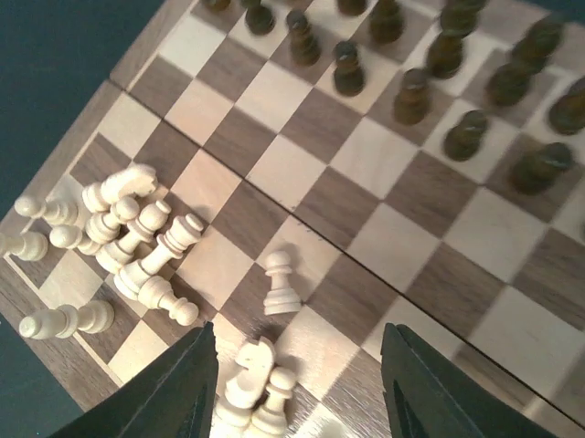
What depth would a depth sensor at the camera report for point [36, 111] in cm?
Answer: 25.3
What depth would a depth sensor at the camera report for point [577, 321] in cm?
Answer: 13.7
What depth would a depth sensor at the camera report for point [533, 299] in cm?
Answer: 14.1
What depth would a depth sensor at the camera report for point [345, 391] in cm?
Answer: 15.2
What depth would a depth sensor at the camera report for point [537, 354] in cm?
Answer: 13.8
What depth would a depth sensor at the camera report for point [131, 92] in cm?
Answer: 20.5
